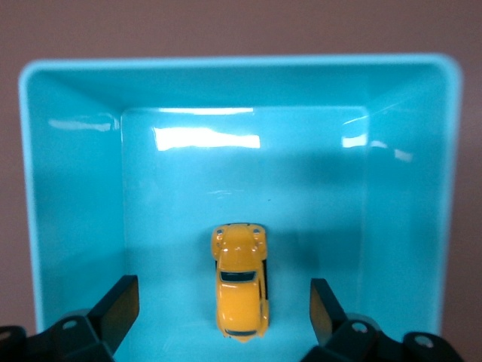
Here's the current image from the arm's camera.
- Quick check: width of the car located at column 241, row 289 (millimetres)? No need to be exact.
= 43
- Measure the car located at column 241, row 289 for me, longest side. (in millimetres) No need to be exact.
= 101
